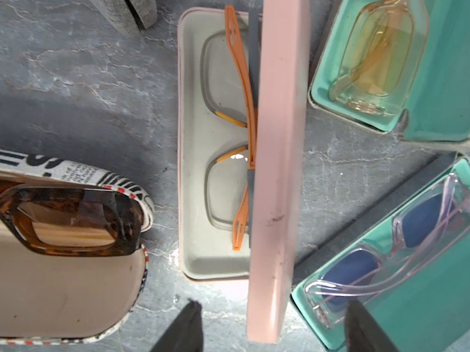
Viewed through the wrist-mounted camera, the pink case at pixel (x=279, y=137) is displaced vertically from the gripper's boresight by 4.7 cm up.
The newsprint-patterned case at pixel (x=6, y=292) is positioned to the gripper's left.
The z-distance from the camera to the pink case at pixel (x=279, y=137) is 11.1 cm.
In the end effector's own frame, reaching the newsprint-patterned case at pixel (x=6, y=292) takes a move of 14.6 cm left, 4.0 cm down and 4.1 cm forward.
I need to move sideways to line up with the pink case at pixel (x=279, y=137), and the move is 0.5 cm right.
